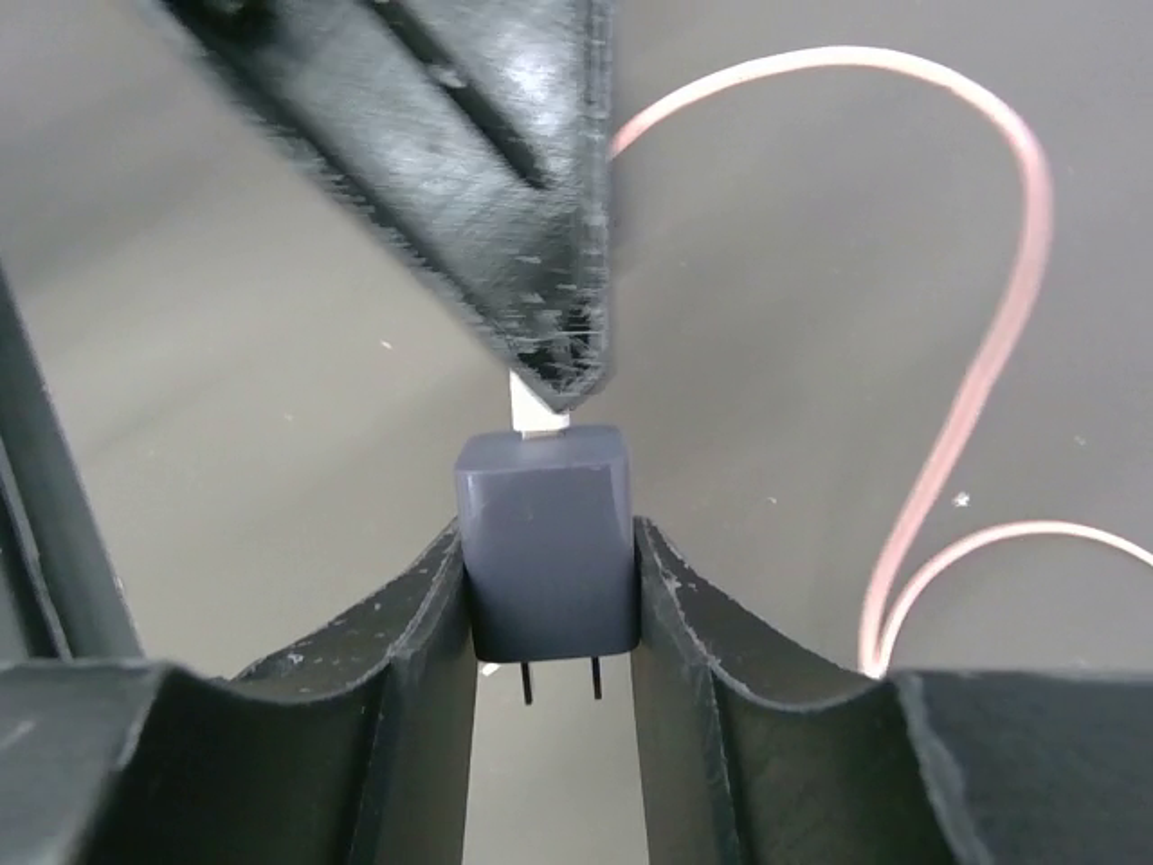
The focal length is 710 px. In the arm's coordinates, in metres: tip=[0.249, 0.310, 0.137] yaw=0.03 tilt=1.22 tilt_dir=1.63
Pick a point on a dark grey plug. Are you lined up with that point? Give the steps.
Dark grey plug: at (546, 503)
Going straight down, the gripper lands at: (558, 534)
Error right in the picture: about 0.000 m
Error up in the picture: about 0.000 m
Picture right, in the arm's axes = (cos(yaw), sin(yaw)) = (cos(0.03), sin(0.03)) = (1.000, 0.030)
Picture up, in the arm's axes = (-sin(yaw), cos(yaw)) = (-0.030, 1.000)
Move = error right * picture right + error up * picture up = 0.000 * (1.000, 0.030) + 0.000 * (-0.030, 1.000) = (0.000, 0.000) m
New position = tip + move = (0.249, 0.310) + (0.000, 0.000) = (0.249, 0.310) m
Distance to move = sqrt(0.000^2 + 0.000^2) = 0.000 m
Lined up (within 0.02 m)? 0.000 < 0.02, so yes
